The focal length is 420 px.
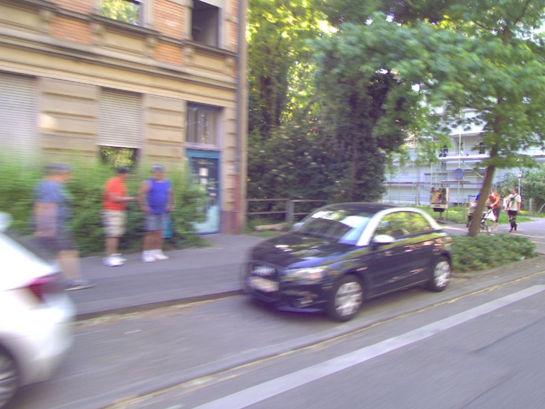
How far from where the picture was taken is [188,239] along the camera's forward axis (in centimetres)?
969

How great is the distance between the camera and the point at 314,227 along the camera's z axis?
656 cm

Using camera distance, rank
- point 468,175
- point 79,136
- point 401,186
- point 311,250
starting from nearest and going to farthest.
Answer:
1. point 311,250
2. point 79,136
3. point 468,175
4. point 401,186

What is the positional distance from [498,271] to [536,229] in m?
10.7

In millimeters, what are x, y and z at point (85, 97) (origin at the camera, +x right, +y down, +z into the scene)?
(-4254, -2335, 9587)

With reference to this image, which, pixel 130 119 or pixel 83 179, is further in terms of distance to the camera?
pixel 130 119

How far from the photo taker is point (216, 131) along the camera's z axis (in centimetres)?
1259

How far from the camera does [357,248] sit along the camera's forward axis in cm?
552

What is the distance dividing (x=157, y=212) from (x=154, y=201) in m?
0.21

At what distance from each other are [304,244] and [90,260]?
4366mm

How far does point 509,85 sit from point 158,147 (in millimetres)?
8006

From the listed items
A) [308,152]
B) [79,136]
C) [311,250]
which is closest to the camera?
[311,250]

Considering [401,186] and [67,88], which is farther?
[401,186]

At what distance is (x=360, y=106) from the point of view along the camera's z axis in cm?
1455

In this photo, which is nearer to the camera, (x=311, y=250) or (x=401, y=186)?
(x=311, y=250)

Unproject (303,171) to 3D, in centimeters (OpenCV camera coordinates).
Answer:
(113, -115, 1528)

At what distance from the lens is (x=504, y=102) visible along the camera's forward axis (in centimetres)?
833

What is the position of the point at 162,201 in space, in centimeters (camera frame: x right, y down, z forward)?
(-210, -6, 808)

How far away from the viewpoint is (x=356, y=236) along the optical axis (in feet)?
19.1

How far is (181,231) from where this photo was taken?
949 cm

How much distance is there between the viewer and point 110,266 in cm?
730

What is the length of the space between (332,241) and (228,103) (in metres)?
7.44

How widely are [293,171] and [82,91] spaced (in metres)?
7.78
